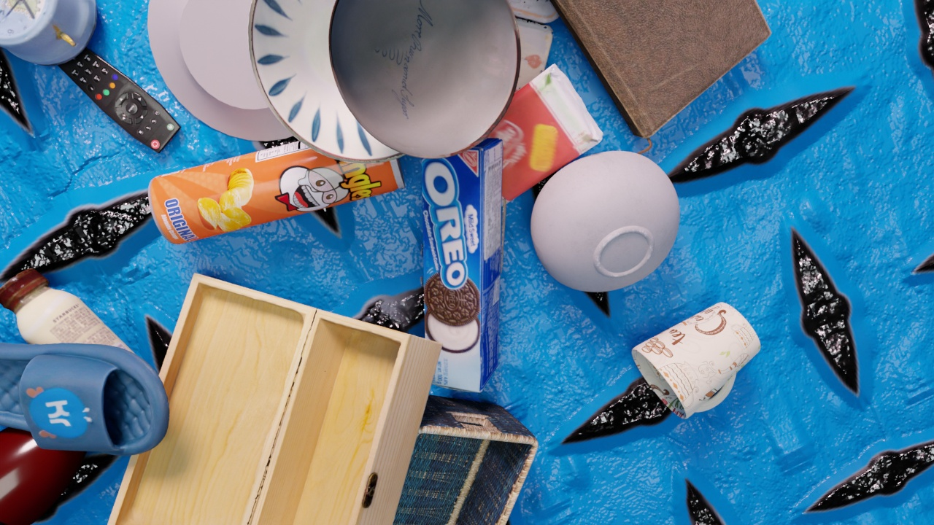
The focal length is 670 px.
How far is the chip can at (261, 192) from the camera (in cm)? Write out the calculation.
Edges: (154, 218), (396, 160)
True size across the line of sight ~ 22.1 cm
Apparent size = sqrt((396 - 154)**2 + (218 - 160)**2) = 249 px
Depth = focal length * true size / apparent size = 670 * 22.1 / 249 = 59.5 cm
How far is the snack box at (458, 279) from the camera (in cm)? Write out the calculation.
Edges: (467, 150), (466, 392)
True size across the line of sight ~ 21.7 cm
Apparent size = sqrt((467 - 466)**2 + (392 - 150)**2) = 242 px
Depth = focal length * true size / apparent size = 670 * 21.7 / 242 = 60.1 cm
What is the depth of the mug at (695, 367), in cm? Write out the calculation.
Edges: (652, 389), (756, 334)
True size across the line of sight ~ 11.6 cm
Apparent size = sqrt((756 - 652)**2 + (389 - 334)**2) = 118 px
Depth = focal length * true size / apparent size = 670 * 11.6 / 118 = 65.9 cm
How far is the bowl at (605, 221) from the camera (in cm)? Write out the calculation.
Edges: (530, 221), (679, 221)
True size across the line of sight ~ 13.1 cm
Apparent size = 679 - 530 = 149 px
Depth = focal length * true size / apparent size = 670 * 13.1 / 149 = 58.9 cm
